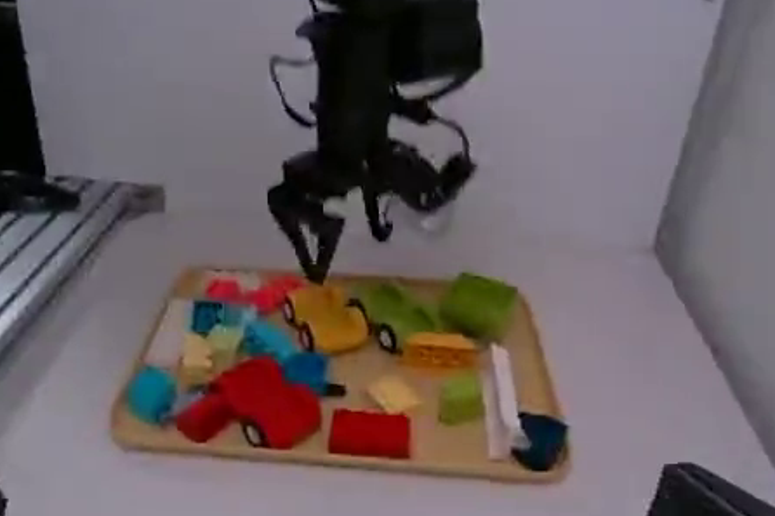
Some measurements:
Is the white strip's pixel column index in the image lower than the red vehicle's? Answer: no
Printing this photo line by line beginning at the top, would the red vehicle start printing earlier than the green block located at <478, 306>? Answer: no
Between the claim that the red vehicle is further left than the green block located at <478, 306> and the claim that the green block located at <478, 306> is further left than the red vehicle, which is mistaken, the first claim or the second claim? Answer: the second claim
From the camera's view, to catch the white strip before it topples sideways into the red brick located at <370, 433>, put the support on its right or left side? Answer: left
